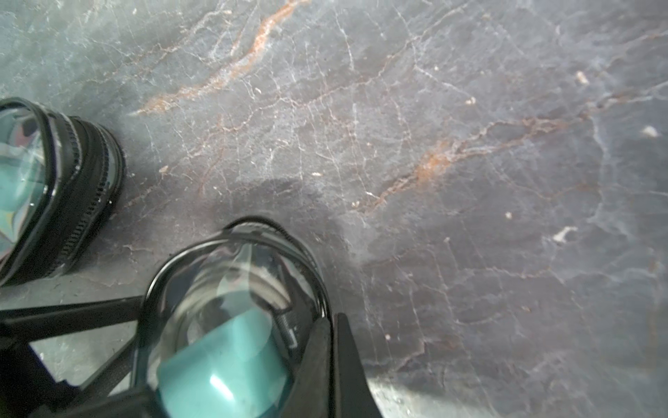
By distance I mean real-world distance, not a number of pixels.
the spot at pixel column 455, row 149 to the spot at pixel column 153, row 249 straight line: 174 millimetres
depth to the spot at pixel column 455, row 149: 105 millimetres
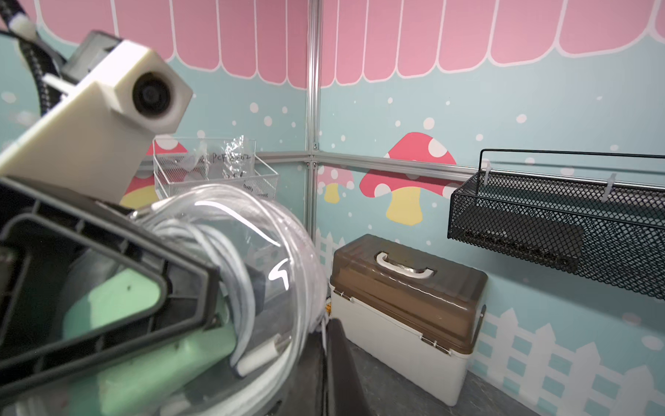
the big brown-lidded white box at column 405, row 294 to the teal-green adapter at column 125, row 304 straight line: 523 millimetres
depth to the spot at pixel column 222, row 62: 629 millimetres
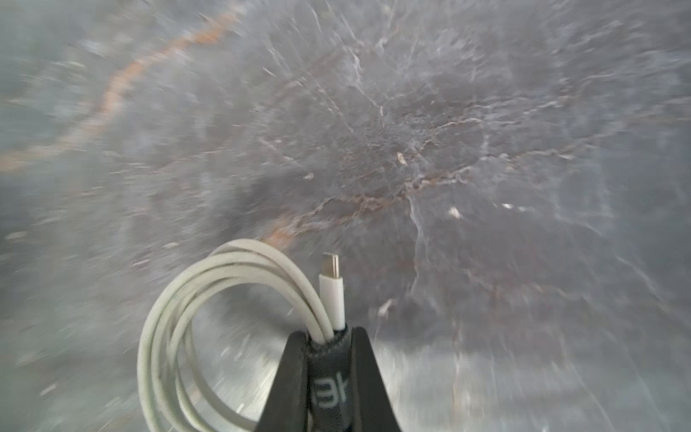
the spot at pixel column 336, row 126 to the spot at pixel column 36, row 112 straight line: 170 millimetres
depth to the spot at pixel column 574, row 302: 122 millimetres
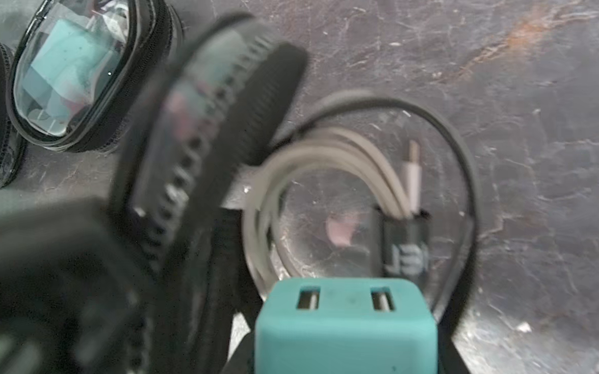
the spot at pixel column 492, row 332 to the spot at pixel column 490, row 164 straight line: 65 millimetres
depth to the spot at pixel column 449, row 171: 144 millimetres
